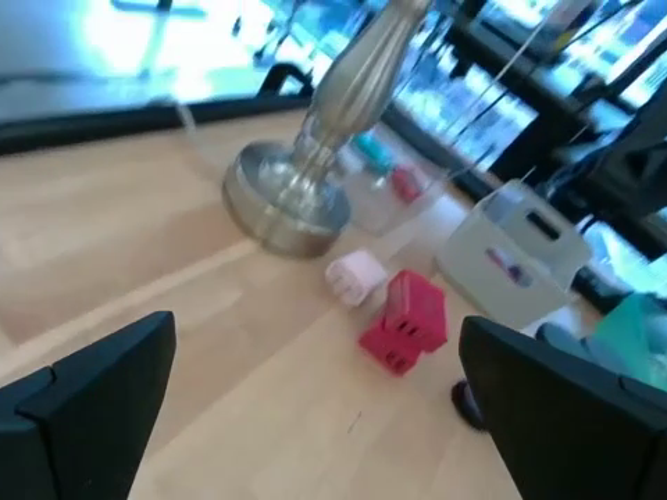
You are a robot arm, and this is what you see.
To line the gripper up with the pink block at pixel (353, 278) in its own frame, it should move 59 mm right and 100 mm down.
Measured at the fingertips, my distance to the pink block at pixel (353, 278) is 295 mm.
